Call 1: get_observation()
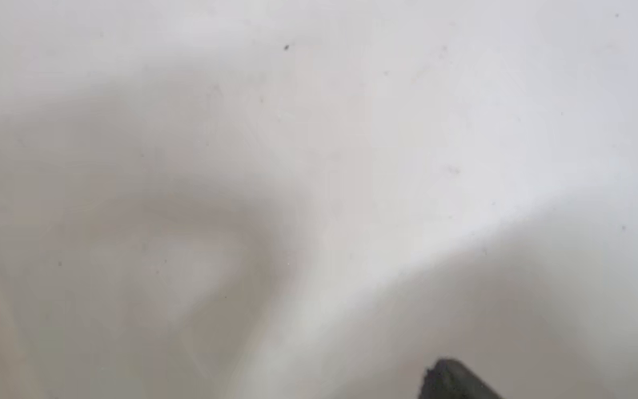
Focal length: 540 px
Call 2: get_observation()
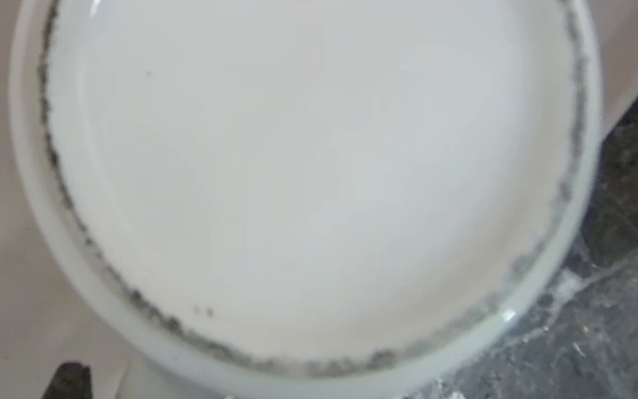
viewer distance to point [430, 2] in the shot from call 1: 15.4 centimeters
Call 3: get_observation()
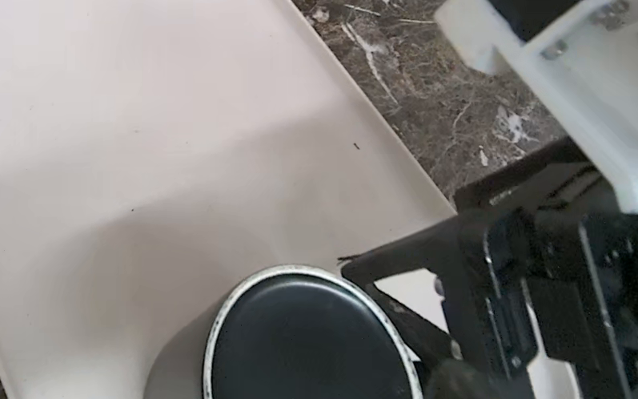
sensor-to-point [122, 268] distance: 27.6 centimeters
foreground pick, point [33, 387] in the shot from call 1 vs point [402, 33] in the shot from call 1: Point [33, 387] in the shot from call 1
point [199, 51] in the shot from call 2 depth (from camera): 7.0 centimeters
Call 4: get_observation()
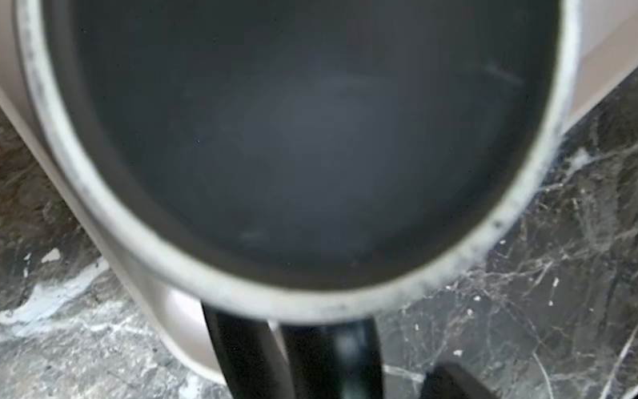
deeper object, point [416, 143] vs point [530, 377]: Point [530, 377]
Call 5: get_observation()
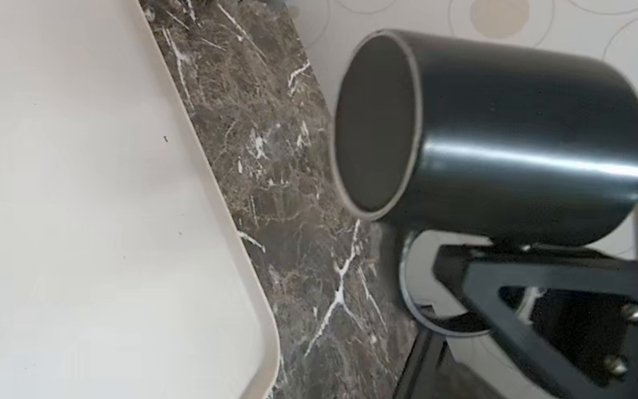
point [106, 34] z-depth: 35.3 centimeters
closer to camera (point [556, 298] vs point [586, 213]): Point [586, 213]
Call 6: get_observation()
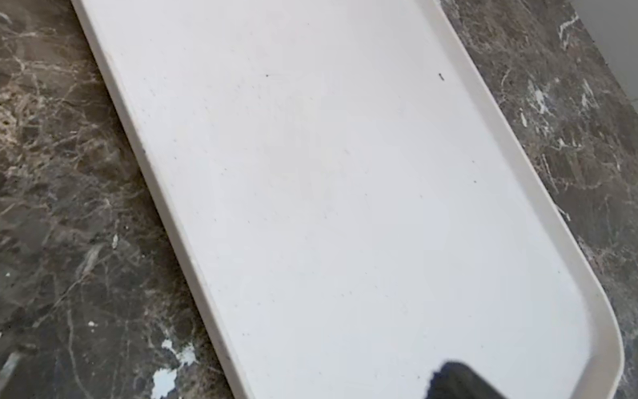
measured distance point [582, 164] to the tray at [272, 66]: 32.1 centimeters
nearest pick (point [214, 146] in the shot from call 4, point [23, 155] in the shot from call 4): Point [214, 146] in the shot from call 4
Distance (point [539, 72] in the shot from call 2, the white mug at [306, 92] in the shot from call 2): 3.0 centimeters
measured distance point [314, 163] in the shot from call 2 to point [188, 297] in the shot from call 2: 2.3 centimeters
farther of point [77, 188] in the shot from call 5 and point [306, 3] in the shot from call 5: Point [306, 3] in the shot from call 5
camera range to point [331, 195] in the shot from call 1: 14.3 centimeters
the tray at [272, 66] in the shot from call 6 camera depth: 26.0 centimeters
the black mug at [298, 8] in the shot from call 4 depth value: 7.1 centimeters
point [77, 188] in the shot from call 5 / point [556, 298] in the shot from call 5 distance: 24.6 centimeters
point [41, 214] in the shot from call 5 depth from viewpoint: 27.1 centimeters
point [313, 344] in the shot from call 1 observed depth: 14.3 centimeters
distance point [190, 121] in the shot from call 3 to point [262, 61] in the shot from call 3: 7.4 centimeters
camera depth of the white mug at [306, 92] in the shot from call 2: 7.4 centimeters
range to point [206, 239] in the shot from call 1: 12.9 centimeters
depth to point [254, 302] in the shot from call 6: 21.2 centimeters
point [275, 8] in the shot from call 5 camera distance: 64.9 centimeters
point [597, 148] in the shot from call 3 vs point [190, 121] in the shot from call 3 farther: Point [190, 121] in the shot from call 3
